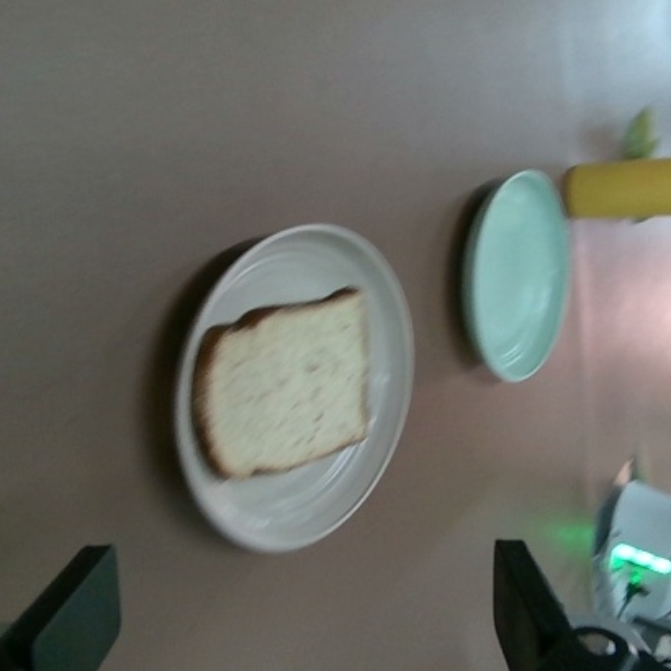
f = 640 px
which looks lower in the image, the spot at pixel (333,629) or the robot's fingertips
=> the spot at pixel (333,629)
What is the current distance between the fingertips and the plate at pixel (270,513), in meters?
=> 0.234
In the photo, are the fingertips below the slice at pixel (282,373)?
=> yes
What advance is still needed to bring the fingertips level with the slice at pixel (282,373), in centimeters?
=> 21.8
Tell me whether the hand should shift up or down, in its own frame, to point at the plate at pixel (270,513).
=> down
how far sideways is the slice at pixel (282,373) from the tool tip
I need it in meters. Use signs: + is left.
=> +0.031
